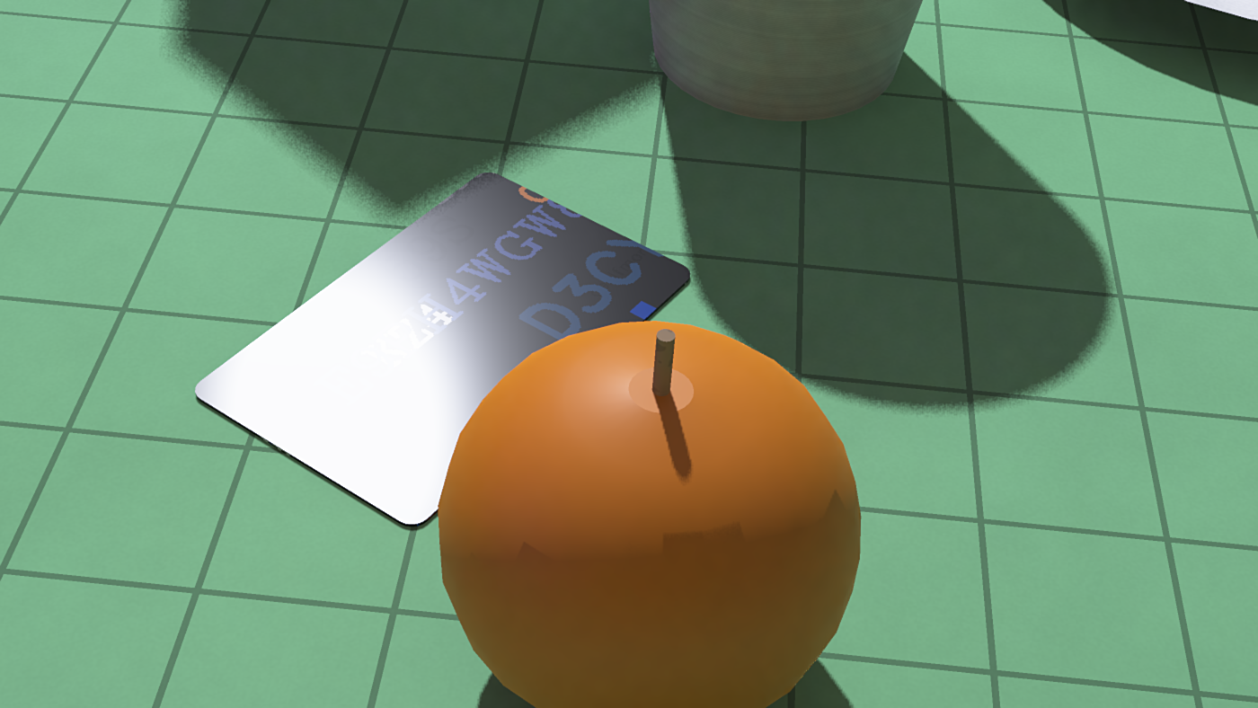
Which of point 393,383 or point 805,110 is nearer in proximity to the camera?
point 393,383

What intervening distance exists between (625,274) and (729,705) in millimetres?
123

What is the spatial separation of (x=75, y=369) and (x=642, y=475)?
0.136m

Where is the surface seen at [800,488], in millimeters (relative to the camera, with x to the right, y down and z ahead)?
(23, 18, 227)

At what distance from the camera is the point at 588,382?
0.231 meters

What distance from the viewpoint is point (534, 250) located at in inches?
13.30

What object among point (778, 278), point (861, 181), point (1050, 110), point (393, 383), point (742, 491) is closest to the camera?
point (742, 491)

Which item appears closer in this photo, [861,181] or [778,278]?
[778,278]

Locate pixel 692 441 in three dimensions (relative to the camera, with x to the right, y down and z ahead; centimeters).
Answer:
(0.8, 1.2, 22.4)

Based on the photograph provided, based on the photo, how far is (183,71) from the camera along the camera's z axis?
37.9 centimetres

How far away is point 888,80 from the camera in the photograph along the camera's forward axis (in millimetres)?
384

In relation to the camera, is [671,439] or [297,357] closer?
[671,439]

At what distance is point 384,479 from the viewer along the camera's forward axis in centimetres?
29.1

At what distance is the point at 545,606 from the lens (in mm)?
222

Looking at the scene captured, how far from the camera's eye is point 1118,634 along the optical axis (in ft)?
0.902

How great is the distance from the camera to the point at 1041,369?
321mm

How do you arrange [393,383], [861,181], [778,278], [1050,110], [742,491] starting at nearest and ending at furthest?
1. [742,491]
2. [393,383]
3. [778,278]
4. [861,181]
5. [1050,110]

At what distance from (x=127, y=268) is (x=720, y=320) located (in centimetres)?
11.7

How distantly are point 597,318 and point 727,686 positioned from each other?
0.112 meters

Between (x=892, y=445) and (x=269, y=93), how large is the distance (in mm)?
164

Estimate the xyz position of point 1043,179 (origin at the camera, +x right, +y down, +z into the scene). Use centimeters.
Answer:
(9.0, -3.8, 36.5)

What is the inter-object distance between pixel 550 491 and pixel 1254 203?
0.209m

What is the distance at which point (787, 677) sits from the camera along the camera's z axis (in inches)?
9.21
